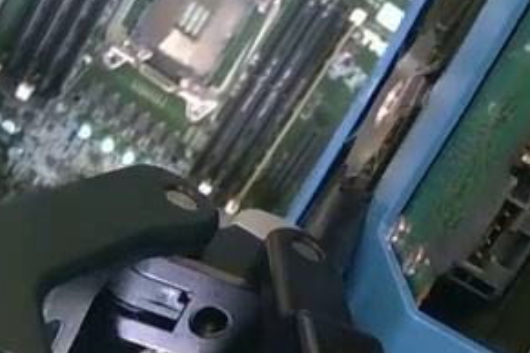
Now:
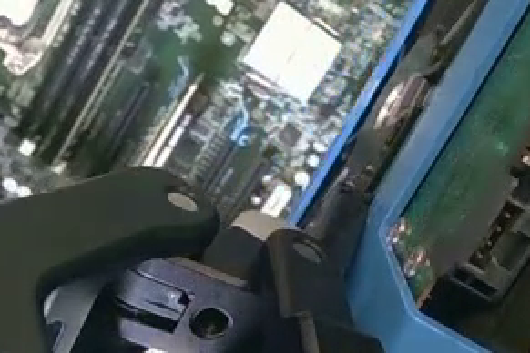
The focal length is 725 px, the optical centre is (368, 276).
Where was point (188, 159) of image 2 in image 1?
hidden
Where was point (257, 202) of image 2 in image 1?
hidden
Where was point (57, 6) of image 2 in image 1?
[238, 57]
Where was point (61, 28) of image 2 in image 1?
[238, 77]
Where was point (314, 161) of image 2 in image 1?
hidden
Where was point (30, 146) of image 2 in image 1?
[203, 188]
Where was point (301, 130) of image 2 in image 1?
hidden
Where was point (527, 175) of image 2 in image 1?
moved
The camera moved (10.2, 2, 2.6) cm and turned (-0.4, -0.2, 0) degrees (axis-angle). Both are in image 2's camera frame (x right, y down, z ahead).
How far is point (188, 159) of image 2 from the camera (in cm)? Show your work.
Same point in image 1: hidden, so can't triangulate
Estimated depth ≈ 46.0 cm
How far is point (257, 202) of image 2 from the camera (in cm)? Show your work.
Same point in image 1: hidden, so can't triangulate
Estimated depth ≈ 47.1 cm
